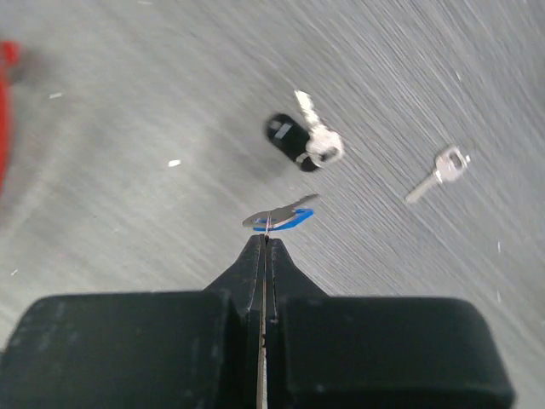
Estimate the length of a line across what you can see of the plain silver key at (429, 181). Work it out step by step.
Actual size ≈ 5.3 cm
Opposite edges: (406, 202), (462, 154)
Apparent size = √((462 - 406)² + (202 - 154)²) = 74 px
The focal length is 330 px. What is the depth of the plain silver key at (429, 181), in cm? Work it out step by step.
Distance = focal length × actual size / apparent size = 330 × 5.3 / 74 = 23.6 cm
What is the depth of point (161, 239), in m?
0.234
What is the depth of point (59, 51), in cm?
19.6
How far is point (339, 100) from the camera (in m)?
0.225
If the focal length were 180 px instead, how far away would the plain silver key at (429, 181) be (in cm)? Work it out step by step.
Distance = focal length × actual size / apparent size = 180 × 5.3 / 74 = 12.9 cm
